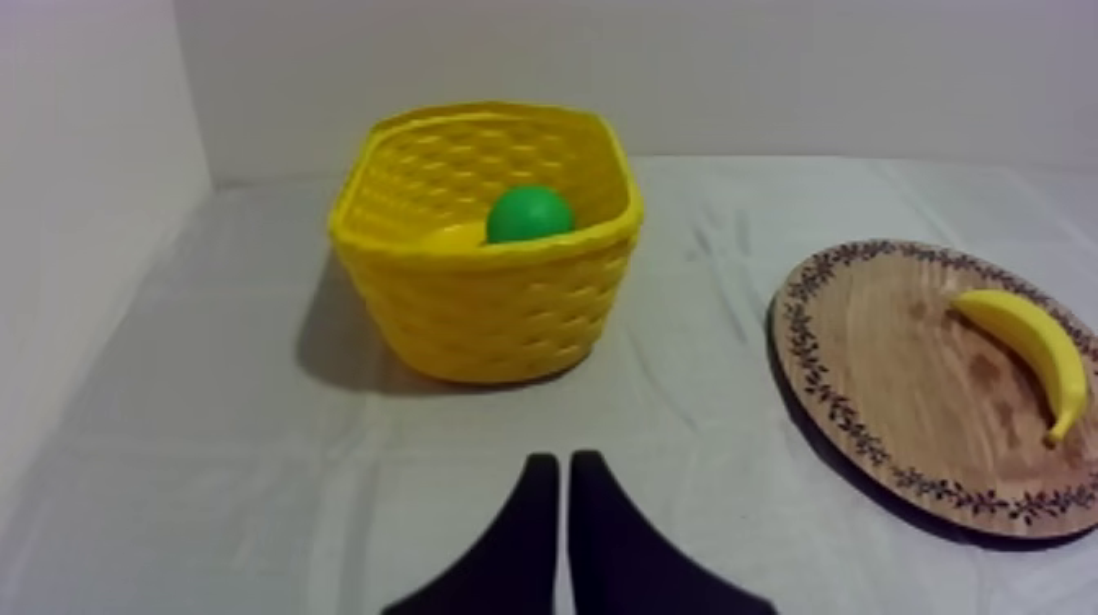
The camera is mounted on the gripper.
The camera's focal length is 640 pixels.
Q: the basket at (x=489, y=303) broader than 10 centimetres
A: Yes.
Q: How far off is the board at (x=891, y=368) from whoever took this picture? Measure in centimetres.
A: 40.4
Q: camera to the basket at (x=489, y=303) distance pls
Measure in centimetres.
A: 35.7
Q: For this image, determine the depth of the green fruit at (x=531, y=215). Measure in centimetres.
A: 47.5
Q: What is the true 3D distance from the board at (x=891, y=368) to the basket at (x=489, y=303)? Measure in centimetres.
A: 28.6
